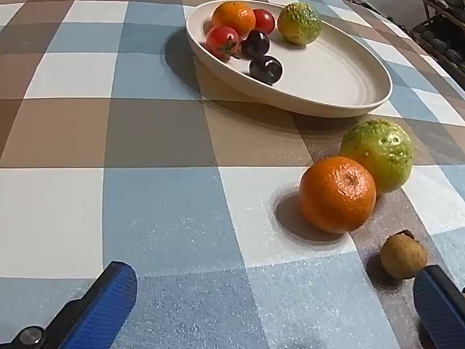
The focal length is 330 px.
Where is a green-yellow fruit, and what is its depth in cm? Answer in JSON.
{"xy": [380, 145], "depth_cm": 18.3}
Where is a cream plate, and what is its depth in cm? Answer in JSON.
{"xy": [332, 77], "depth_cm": 31.5}
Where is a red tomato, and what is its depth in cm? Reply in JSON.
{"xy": [224, 42], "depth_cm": 25.5}
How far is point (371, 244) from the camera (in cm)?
18.6
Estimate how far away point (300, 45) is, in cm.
34.2
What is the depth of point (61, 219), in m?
0.134
